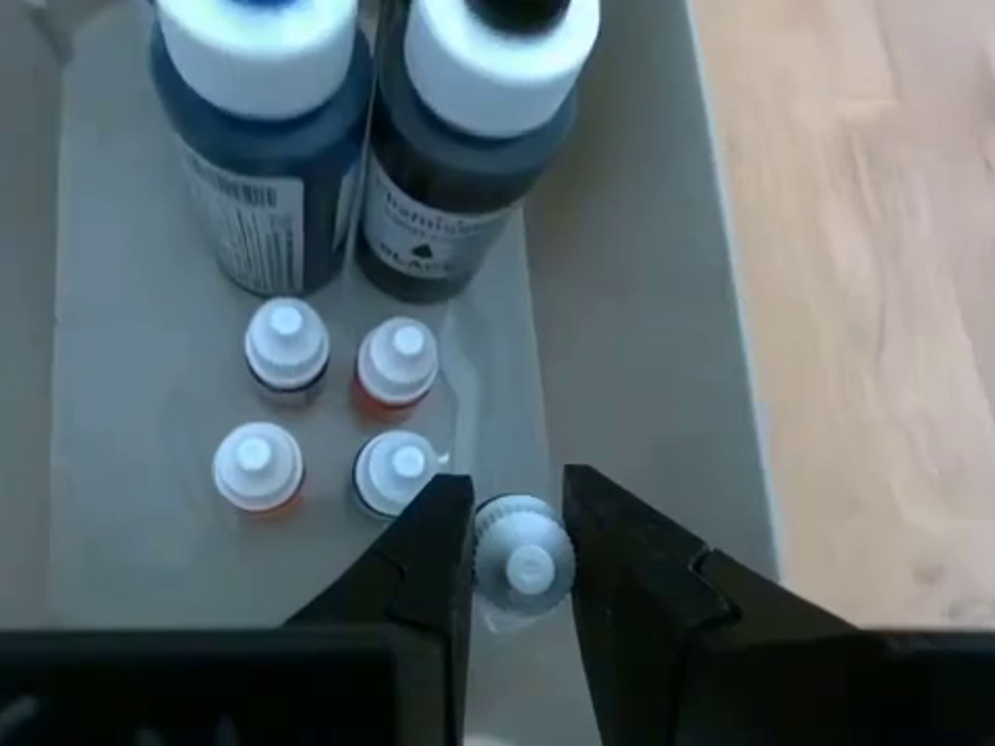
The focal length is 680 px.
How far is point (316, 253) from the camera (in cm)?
14.8
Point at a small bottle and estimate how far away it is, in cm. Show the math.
Position in the image: (256, 458)
Edge pixels: (214, 470), (303, 470)
Size in the image = 303 - 214 = 89 px
Physical size ≈ 1.7 cm
Depth = focal length × physical size / size in the image = 680 × 1.7 / 89 = 13.0 cm
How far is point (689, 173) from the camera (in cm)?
12.5
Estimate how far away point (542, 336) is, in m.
0.18
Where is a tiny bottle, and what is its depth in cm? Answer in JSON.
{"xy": [394, 469], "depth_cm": 14.0}
